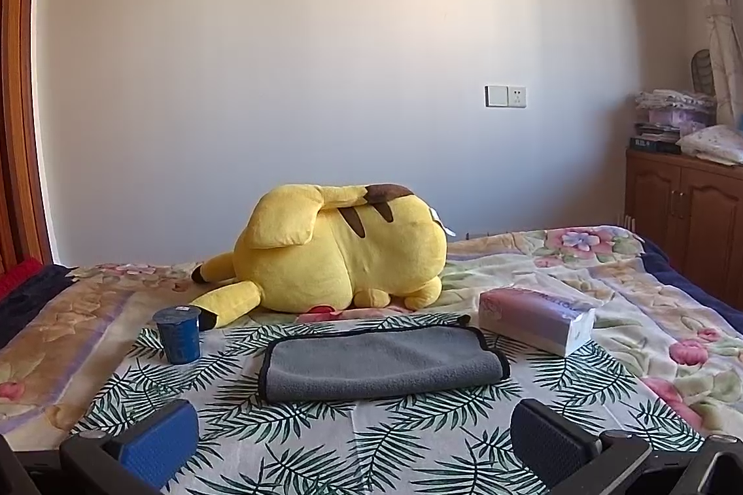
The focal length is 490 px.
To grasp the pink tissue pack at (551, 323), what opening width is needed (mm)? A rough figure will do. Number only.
75
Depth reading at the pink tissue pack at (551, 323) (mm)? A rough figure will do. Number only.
618
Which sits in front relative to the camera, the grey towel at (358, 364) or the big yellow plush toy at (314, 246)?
grey towel
